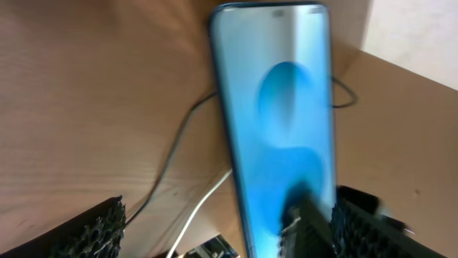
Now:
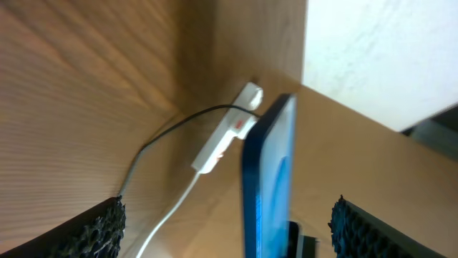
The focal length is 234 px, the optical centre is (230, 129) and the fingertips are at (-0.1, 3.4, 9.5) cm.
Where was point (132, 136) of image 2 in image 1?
[183, 91]
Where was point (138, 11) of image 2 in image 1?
out of view
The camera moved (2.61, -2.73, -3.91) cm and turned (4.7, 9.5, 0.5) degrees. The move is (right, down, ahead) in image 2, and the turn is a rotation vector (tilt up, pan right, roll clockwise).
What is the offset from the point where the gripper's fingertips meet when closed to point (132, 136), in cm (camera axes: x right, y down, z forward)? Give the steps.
In image 1: (183, 91)
Lens distortion: small
Corrected for the turn = (183, 91) rotated by (-4.7, -9.5, -0.5) degrees = (141, 110)
Disparity in y = 110 - 136 = -26 px
Pixels from centre = 110 - 129 = -19 px
Depth = (focal length * move down - pixels from centre * move ahead) / disparity = (234 * (-2.73) - (-19) * (-3.91)) / (-26) = (-638.82 - 74.29) / (-26) = -713.11 / (-26) = 27.4 cm
Right of the camera: about -11.7 cm
Down from the camera: about 0.8 cm
Offset = (right, down, depth) - fingertips = (-11.7, 0.8, 27.4) - (-0.1, 3.4, 9.5) = (-11.6, -2.6, 17.9) cm
Would the fingertips close on that exact spot? no
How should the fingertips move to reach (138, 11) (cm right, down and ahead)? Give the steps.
In image 1: out of view, so can't triangulate
Estimated depth: about 19.4 cm
Right of the camera: about -7.8 cm
Down from the camera: about -9.9 cm
Offset = (right, down, depth) - fingertips = (-7.8, -9.9, 19.4) - (-0.1, 3.4, 9.5) = (-7.7, -13.3, 9.9) cm
Would the fingertips close on that exact spot? no
